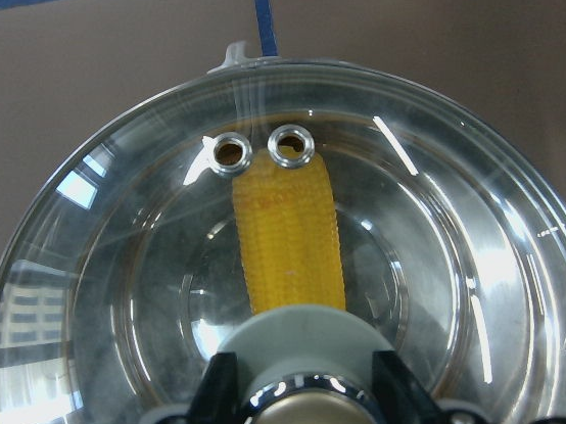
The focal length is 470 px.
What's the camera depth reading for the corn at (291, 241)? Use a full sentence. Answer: The corn at (291, 241) appears at a camera distance of 22.3 cm.
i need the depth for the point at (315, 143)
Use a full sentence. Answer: The camera's distance to the point at (315, 143) comes out to 22.8 cm.
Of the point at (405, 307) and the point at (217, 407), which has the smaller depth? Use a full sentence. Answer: When the point at (405, 307) and the point at (217, 407) are compared by distance to the camera, the closer is the point at (217, 407).
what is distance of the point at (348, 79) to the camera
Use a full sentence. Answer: In camera coordinates, the point at (348, 79) has a depth of 19.4 cm.
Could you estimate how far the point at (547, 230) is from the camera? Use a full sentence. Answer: In camera coordinates, the point at (547, 230) has a depth of 19.7 cm.
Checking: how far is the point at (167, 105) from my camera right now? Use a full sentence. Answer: Relative to the camera, the point at (167, 105) sits at a depth of 19.3 cm.
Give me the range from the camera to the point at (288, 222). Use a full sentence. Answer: The range from the camera to the point at (288, 222) is 22.2 cm.
